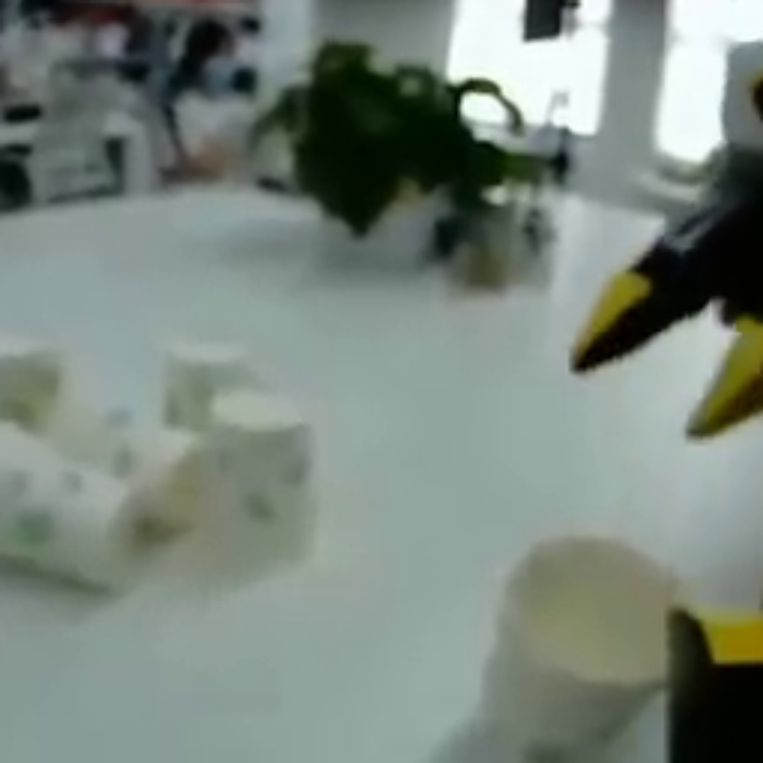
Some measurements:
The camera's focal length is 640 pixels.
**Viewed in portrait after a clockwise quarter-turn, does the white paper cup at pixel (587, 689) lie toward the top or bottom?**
Bottom

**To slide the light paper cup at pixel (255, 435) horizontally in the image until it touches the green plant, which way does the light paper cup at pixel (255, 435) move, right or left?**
Right

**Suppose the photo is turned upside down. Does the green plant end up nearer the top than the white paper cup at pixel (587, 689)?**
No

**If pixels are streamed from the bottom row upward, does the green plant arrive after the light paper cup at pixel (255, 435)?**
Yes

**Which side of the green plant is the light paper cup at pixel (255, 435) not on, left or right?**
Right

